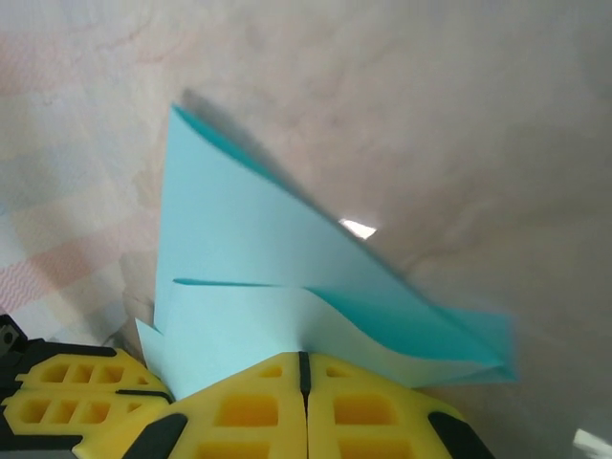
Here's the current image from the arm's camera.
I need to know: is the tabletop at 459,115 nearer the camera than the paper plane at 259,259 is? Yes
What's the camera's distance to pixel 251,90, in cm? 6.7cm
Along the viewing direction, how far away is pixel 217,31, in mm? 66mm
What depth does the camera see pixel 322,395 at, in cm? 6.9cm
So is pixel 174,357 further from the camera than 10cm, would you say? Yes
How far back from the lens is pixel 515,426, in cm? 6.2cm
